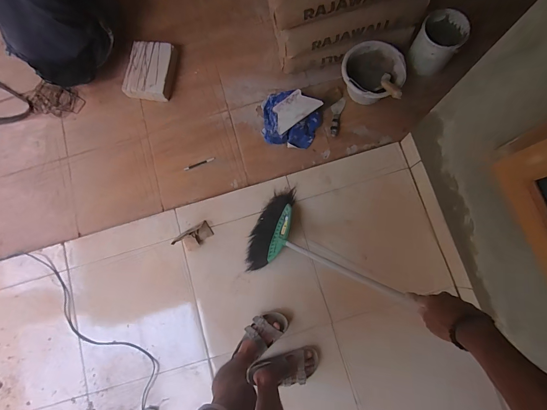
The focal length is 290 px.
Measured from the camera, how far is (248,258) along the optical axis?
1.161m

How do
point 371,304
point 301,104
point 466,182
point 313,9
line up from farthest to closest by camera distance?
point 301,104 → point 371,304 → point 313,9 → point 466,182

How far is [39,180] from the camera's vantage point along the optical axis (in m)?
1.301

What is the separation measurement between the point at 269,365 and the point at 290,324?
162mm

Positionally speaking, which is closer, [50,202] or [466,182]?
[466,182]

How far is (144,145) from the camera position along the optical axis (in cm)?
131.0

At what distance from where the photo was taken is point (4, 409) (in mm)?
1111

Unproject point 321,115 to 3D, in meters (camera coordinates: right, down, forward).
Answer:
(0.207, -0.385, 1.271)

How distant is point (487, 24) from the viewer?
3.638 ft

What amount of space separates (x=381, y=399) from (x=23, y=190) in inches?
66.88

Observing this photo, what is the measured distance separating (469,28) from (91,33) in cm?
146.3

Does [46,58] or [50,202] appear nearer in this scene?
[46,58]

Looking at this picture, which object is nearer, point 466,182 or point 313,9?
point 466,182

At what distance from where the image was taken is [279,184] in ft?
4.000

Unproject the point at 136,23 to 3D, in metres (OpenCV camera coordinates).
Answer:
(-0.592, -0.785, 1.272)

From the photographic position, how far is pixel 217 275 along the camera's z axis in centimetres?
117.8

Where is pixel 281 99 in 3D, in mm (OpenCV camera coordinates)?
(35, -448, 1255)

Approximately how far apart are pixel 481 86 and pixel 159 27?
4.188ft

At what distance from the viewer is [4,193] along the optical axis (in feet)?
4.256

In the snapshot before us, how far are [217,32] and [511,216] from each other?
4.331 feet

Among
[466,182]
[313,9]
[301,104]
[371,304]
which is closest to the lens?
[466,182]

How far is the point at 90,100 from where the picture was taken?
134.4 centimetres

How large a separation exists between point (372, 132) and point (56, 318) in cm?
148.6
